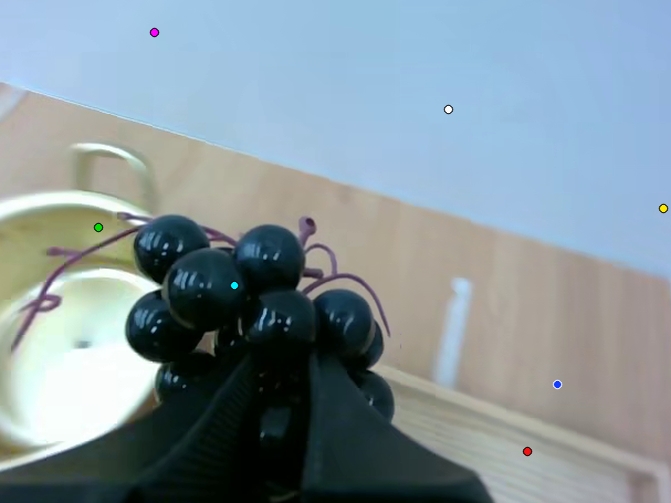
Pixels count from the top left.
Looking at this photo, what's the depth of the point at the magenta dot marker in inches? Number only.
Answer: 11.5
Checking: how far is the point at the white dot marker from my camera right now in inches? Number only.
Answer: 10.6
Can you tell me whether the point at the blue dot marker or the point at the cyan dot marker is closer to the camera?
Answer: point at the cyan dot marker
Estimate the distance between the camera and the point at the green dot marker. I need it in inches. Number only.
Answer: 9.6
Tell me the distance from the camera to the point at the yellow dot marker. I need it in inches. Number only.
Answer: 11.0
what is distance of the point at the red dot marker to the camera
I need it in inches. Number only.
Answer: 10.0
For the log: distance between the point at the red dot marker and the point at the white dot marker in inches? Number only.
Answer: 8.4
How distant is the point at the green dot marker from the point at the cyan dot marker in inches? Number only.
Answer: 6.9
